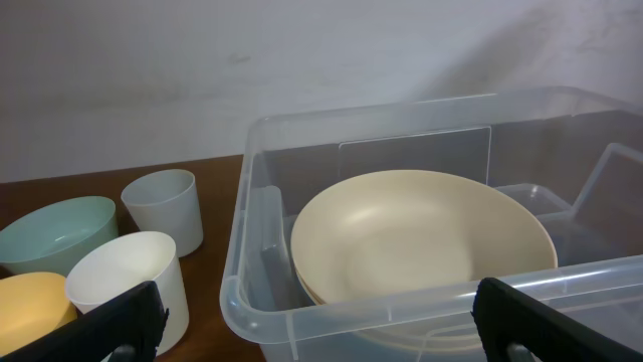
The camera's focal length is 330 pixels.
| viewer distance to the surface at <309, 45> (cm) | 55.5 |
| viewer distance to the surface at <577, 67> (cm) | 63.1 |
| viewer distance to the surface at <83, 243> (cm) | 33.2 |
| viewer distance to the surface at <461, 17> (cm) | 56.3 |
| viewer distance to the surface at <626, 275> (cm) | 16.0 |
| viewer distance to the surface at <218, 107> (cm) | 58.7 |
